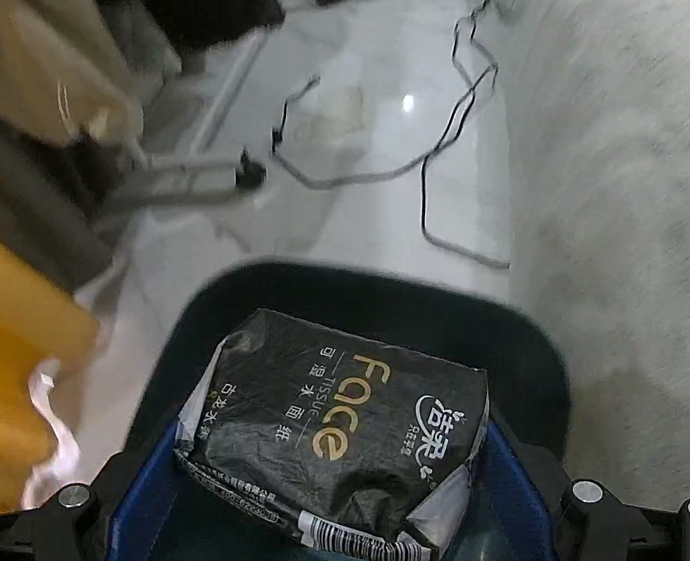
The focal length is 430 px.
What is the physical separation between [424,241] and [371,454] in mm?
498

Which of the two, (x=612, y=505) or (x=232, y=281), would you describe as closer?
(x=612, y=505)

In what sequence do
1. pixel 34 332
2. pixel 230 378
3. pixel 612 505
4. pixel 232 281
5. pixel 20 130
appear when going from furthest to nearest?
pixel 34 332, pixel 20 130, pixel 232 281, pixel 230 378, pixel 612 505

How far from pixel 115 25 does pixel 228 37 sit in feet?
0.83

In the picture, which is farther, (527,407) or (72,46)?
(72,46)

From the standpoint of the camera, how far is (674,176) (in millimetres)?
120

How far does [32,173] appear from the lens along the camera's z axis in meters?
0.46

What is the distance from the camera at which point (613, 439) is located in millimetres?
125

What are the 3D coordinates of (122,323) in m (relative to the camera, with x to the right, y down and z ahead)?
(-0.339, 0.065, 0.601)

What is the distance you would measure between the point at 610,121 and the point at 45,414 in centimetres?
76.9

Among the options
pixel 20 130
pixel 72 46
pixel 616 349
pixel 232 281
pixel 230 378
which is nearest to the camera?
pixel 230 378

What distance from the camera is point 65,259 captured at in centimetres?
56.6

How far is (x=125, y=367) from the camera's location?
1.849 feet

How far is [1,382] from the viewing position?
47.4 cm

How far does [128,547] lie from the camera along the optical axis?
63 mm

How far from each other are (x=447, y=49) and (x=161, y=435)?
2.941 ft

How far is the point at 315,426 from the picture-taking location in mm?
98

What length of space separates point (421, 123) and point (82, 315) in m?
0.62

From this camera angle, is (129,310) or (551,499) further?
(129,310)

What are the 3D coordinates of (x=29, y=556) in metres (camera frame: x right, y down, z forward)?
(-0.057, 0.050, 0.050)

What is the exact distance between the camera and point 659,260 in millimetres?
122

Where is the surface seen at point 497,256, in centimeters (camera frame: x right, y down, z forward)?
(19.8, -3.2, 54.0)

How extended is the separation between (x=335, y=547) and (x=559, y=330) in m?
0.17
